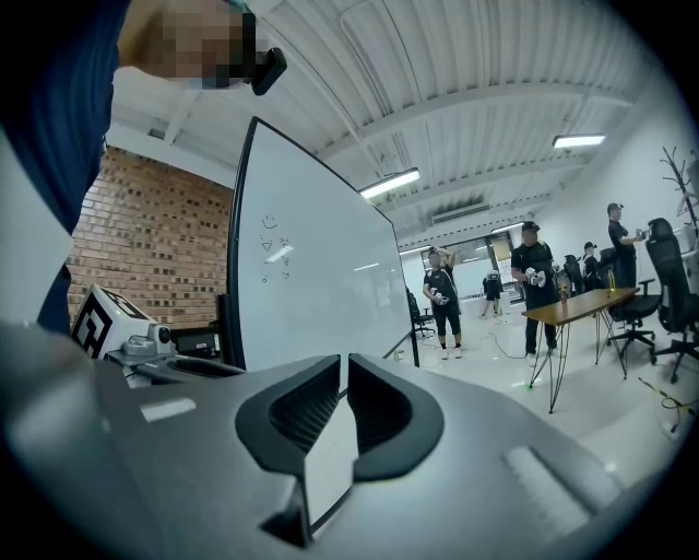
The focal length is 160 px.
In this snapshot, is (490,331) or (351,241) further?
(490,331)

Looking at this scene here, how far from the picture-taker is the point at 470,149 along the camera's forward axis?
5.044 ft

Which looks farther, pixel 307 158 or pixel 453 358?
pixel 453 358

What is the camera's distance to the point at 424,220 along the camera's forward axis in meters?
3.53

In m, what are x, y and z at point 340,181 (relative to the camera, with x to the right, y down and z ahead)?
(-0.038, -0.445, 0.693)

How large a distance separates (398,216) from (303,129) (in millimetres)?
2528

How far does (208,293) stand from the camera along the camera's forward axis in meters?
1.03

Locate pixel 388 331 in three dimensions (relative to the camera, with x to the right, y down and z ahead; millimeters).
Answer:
(196, 268, 776)

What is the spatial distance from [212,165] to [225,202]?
0.50 meters

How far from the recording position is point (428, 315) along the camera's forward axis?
3.49m

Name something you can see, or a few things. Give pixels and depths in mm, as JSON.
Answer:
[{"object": "whiteboard", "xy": [306, 286], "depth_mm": 416}]

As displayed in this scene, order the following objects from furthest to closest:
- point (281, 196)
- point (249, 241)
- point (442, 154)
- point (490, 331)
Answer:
point (490, 331) > point (442, 154) > point (281, 196) > point (249, 241)

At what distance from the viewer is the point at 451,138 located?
1413 mm

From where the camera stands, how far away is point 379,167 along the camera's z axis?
1.83 metres

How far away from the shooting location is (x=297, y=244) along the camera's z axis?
0.42 meters

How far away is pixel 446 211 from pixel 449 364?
3.10 meters

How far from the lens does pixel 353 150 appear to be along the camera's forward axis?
1.42m

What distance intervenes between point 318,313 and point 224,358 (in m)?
0.25
